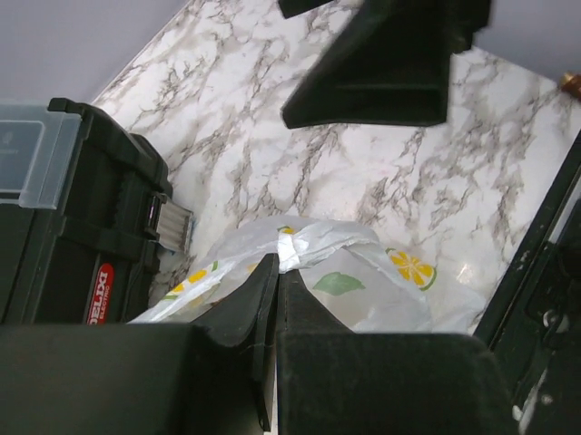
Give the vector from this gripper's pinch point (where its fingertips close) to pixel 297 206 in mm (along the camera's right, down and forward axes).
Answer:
(13, -42, 386)

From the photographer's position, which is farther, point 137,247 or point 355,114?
point 137,247

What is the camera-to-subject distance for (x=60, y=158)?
1.134 feet

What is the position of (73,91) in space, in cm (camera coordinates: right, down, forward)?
(-36.8, -21.9, 58.9)

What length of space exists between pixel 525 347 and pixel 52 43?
787 mm

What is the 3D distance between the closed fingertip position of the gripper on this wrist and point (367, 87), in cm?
9.0

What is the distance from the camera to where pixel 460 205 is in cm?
51.9

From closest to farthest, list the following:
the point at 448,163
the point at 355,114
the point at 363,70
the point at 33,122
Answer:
the point at 363,70, the point at 355,114, the point at 33,122, the point at 448,163

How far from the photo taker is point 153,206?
0.44 m

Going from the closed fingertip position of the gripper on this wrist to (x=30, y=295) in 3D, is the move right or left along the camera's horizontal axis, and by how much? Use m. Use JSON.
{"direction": "left", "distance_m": 0.222}

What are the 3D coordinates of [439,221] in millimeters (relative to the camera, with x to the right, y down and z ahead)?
(213, 0, 514)

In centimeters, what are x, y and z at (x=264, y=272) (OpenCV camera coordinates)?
(-0.9, 1.7, 11.8)

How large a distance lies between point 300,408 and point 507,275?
545 millimetres

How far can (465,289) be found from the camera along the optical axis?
0.48 meters

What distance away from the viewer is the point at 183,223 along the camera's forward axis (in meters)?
0.52

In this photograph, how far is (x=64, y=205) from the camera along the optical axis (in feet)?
1.09

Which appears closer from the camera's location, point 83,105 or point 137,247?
point 83,105

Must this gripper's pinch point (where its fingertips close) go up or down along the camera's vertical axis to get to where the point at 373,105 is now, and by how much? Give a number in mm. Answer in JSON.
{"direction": "up", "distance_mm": 75}

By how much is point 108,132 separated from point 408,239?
40.4 centimetres

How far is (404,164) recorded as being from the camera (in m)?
0.55

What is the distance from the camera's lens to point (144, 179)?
1.413 ft

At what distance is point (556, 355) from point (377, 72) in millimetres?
479

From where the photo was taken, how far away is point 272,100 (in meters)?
0.60

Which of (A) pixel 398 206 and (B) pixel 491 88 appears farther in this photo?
(B) pixel 491 88

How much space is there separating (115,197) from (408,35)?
0.36 metres

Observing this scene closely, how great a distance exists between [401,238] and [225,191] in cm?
27.3

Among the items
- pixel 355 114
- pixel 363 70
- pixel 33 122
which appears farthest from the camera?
pixel 33 122
